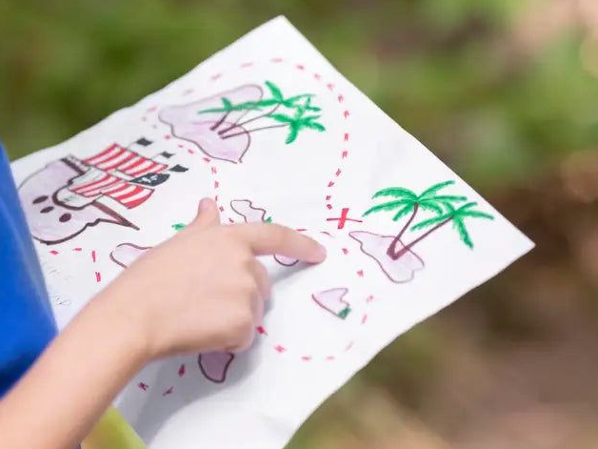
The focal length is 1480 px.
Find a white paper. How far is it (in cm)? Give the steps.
Pixel: (257, 185)
Opposite edges: (51, 295), (470, 189)
Apparent span = √((470 - 51)² + (295 - 189)²) = 432 px
True span ≈ 27.0 cm
Distance = focal length × true span / apparent span = 1480 × 27.0 / 432 = 92.5 cm
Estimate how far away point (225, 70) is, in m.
1.04
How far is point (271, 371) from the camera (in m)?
0.85
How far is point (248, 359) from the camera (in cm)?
86.0
